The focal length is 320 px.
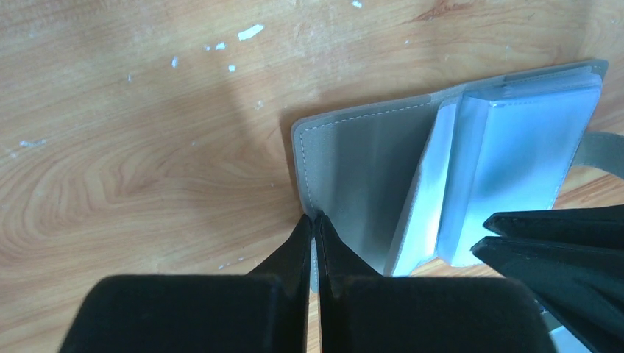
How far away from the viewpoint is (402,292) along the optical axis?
32 mm

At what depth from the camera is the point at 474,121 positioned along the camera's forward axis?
136 mm

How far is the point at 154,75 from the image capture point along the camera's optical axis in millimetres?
102

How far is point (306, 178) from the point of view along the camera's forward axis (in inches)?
5.46

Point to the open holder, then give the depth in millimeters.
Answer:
[353, 169], 144 millimeters

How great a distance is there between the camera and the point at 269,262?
88 mm

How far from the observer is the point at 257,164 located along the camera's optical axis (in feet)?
0.42

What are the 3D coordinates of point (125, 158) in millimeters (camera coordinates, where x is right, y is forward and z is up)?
(-69, 113, 8)

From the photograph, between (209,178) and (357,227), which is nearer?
(209,178)

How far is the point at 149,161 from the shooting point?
0.380 feet

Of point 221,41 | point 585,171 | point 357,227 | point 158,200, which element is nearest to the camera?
point 221,41

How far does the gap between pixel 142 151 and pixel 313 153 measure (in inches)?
2.53

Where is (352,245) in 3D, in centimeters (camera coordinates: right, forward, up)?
(1.8, 16.7, -3.5)

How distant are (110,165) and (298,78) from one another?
0.245 ft

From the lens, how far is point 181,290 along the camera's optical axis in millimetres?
32

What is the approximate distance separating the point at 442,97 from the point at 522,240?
0.221 ft

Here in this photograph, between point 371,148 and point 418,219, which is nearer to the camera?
point 371,148
